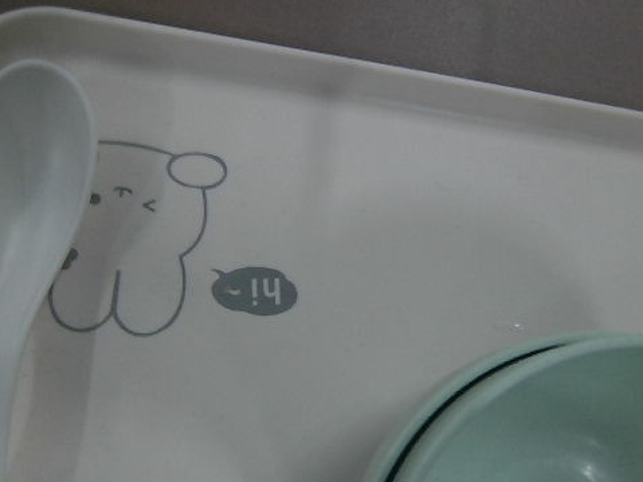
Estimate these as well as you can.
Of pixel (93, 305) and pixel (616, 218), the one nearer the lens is pixel (93, 305).
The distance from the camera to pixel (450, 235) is 22.2 cm.
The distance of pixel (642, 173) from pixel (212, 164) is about 16.0 cm.
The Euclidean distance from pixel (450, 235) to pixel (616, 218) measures 6.6 cm.
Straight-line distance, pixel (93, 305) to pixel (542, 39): 18.7 cm.
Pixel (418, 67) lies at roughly 22.8 cm from the camera.
